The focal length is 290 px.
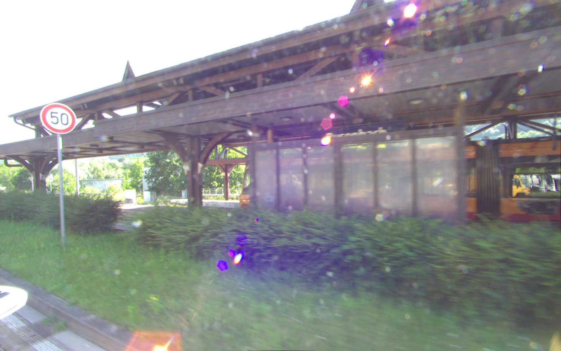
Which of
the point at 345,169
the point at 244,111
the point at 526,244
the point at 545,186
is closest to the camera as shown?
the point at 345,169

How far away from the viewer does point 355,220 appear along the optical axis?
413 cm

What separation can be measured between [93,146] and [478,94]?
10884 mm

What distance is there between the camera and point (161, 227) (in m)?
5.53

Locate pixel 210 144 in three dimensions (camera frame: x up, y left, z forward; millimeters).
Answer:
(1020, 2047, 8320)

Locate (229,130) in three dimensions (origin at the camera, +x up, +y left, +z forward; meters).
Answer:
(1.28, 1.37, 7.62)

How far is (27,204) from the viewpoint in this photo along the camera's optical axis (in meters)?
9.17

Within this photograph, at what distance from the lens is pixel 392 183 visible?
4668mm

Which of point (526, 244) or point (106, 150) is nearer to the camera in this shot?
point (526, 244)

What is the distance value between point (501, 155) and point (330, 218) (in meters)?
10.9

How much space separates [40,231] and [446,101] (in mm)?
9667

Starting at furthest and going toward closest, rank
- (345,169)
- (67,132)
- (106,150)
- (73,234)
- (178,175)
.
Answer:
1. (178,175)
2. (106,150)
3. (73,234)
4. (67,132)
5. (345,169)

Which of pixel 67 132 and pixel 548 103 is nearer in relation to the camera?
pixel 548 103

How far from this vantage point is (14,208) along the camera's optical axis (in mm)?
9644

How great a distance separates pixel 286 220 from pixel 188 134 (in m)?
4.75

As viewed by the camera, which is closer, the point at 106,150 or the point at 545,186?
the point at 106,150

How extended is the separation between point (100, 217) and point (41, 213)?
8.41 ft

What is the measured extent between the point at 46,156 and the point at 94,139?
7.88m

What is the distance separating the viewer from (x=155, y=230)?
5541mm

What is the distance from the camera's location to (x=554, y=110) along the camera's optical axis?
5.76 metres

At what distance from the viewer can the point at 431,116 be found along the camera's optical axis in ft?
21.7

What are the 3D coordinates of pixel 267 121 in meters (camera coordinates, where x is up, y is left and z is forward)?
(1.27, 0.29, 6.34)

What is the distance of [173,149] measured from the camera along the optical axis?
29.8 ft
